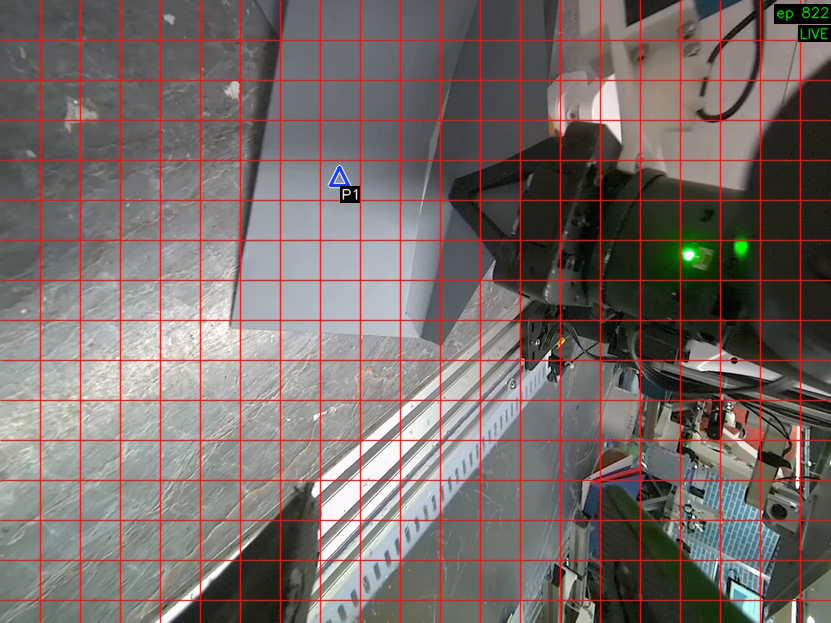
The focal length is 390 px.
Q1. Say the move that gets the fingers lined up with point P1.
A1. To center point P1 on the tool axis, the gripper moves 6.4 centimeters left and 4.9 centimeters up.

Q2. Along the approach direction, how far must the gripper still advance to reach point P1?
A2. Only counting the approach direction, point P1 is forward of the fingertip plane by 15.1 centimeters.

